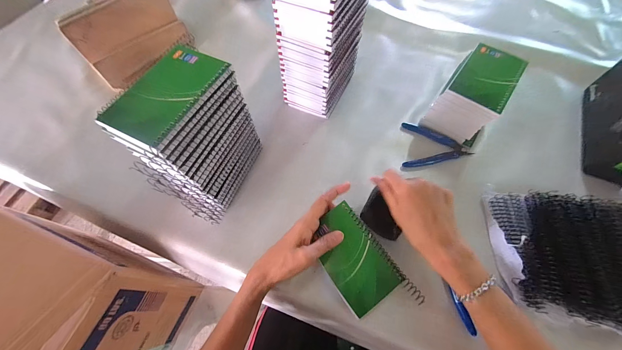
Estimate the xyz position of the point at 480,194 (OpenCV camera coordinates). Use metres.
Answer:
(0.266, 0.031, 0.413)

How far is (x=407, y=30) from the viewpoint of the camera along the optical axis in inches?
23.76

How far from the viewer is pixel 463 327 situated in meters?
0.329

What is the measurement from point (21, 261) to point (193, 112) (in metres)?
0.289

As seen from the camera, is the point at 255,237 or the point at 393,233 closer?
the point at 393,233

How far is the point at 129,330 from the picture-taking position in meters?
0.388

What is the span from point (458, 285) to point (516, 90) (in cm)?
43.3

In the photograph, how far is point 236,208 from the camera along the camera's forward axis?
416 millimetres

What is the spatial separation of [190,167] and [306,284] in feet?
0.714

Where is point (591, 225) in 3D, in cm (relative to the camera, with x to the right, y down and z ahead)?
(37.5, 6.7, 35.0)

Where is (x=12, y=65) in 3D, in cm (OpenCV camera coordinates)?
(-62.6, -23.0, 55.0)

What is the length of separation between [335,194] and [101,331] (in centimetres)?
35.0

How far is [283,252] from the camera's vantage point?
32.7 cm

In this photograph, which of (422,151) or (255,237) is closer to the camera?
(255,237)

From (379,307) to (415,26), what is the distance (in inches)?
23.68

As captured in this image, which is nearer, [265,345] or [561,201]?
[561,201]

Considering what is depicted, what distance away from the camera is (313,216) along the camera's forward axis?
34.5 cm

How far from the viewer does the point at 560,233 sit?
358 mm

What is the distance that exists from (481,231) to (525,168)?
0.143 metres

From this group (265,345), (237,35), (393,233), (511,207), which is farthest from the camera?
(237,35)

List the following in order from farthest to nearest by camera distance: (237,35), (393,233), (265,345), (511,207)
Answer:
(237,35), (265,345), (511,207), (393,233)

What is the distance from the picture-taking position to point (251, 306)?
0.329m

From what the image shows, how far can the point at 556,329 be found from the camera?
0.325 m
